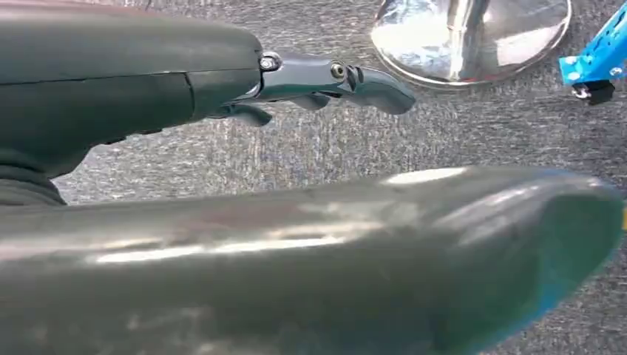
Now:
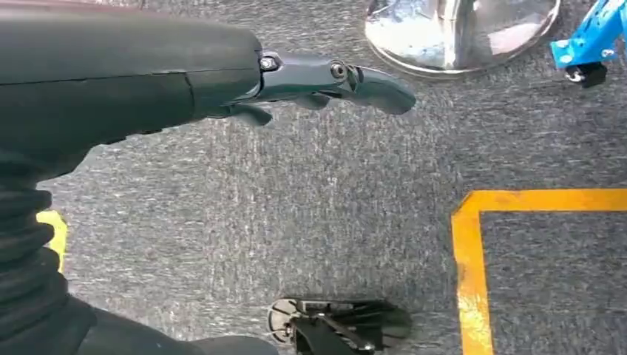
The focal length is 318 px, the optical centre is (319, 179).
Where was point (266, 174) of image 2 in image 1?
[266, 180]
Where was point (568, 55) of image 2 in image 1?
[576, 72]
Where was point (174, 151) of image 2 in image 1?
[175, 153]
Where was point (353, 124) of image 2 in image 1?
[355, 133]
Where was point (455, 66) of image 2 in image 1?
[461, 78]
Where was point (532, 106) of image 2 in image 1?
[537, 121]
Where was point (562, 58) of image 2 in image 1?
[569, 74]
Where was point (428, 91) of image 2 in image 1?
[432, 102]
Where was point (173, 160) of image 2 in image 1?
[173, 163]
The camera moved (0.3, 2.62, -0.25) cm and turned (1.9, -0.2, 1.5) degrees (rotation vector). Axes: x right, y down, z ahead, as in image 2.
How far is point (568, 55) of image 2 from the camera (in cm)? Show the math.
Match in image 1: (576, 72)
Lens distortion: small
Corrected for the turn = (576, 72) rotated by (-1.9, 0.2, -1.5) degrees = (572, 77)
Shift in y = 77 - 55 = 22 px
Pixels from centre = 77 - 179 = -102 px
Depth = (focal length * move down - pixels from centre * move ahead) / shift = (318 * 2.62 - (-102) * (-0.25)) / 22 = (833.16 - 25.5) / 22 = 807.66 / 22 = 36.7 cm
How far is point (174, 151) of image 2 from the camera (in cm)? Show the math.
Match in image 1: (175, 153)
Lens distortion: small
Corrected for the turn = (175, 153) rotated by (-1.9, 0.2, -1.5) degrees = (176, 167)
Shift in y = 167 - 151 = 16 px
Pixels from centre = 167 - 179 = -12 px
Depth = (focal length * move down - pixels from centre * move ahead) / shift = (318 * 2.62 - (-12) * (-0.25)) / 16 = (833.16 - 3) / 16 = 830.16 / 16 = 51.9 cm
